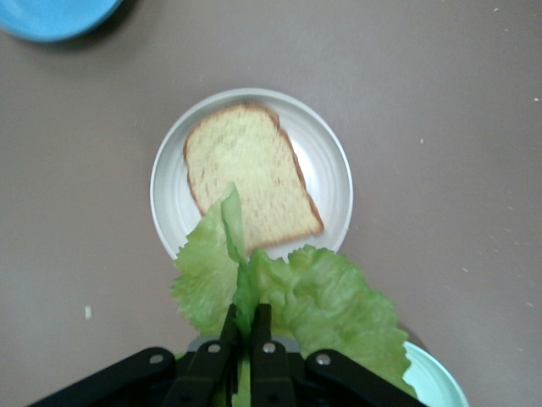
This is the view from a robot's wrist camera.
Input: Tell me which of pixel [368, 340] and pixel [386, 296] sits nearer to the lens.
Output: I'd say pixel [368, 340].
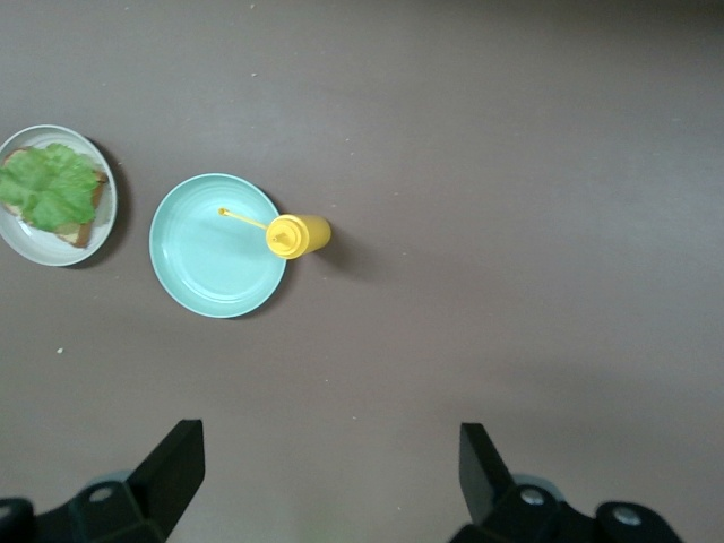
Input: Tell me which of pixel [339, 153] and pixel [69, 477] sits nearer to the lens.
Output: I'd say pixel [339, 153].
